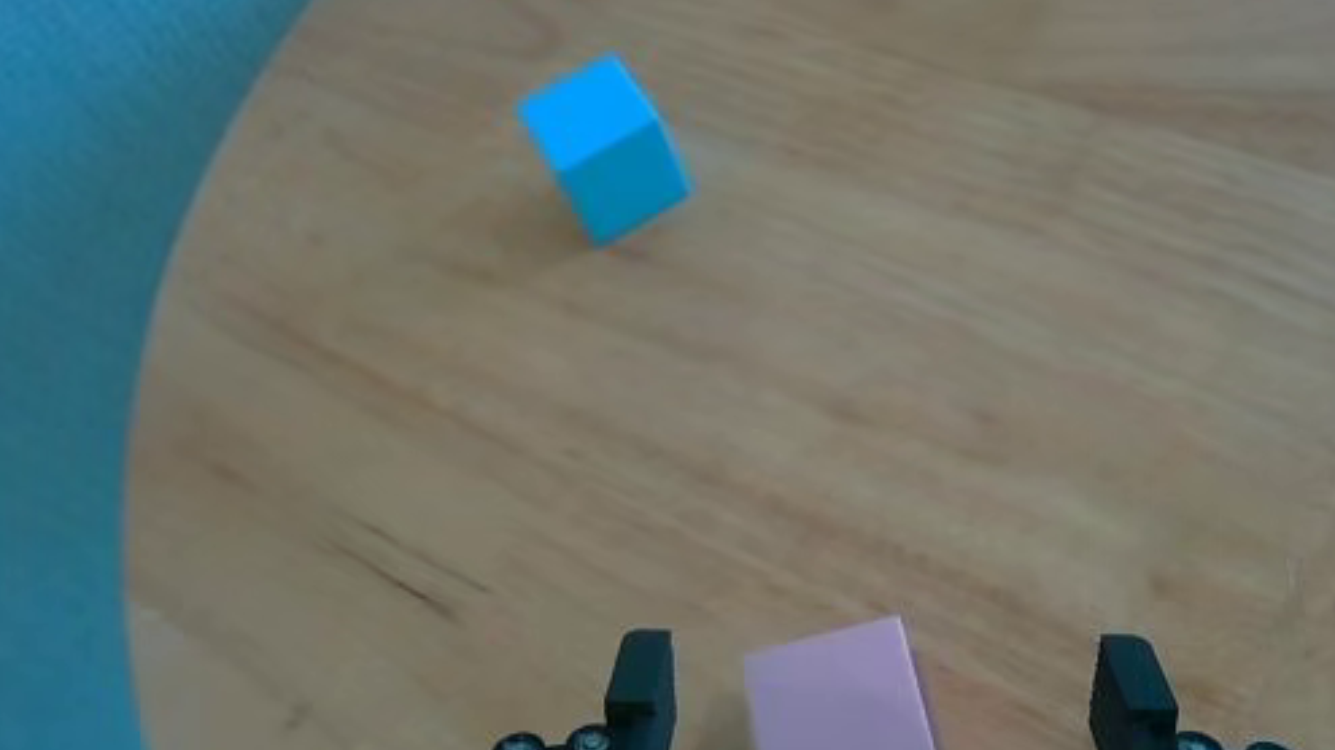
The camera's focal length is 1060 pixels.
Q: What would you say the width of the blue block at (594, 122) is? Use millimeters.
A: I'd say 29 mm.
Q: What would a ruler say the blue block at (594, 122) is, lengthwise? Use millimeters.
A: Approximately 42 mm.
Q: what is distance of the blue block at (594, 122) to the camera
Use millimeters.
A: 269 mm or so.
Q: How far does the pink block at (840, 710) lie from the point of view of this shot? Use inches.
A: That's 7.3 in.
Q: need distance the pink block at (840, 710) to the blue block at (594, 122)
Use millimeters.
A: Best guess: 161 mm.
